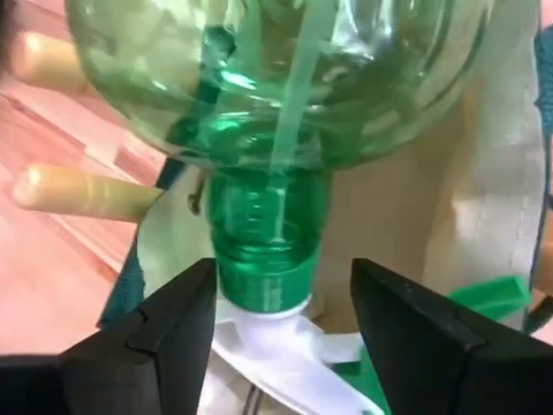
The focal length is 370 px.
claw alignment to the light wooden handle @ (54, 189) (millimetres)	78 to the left; 17 up
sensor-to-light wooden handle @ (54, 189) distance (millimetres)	126
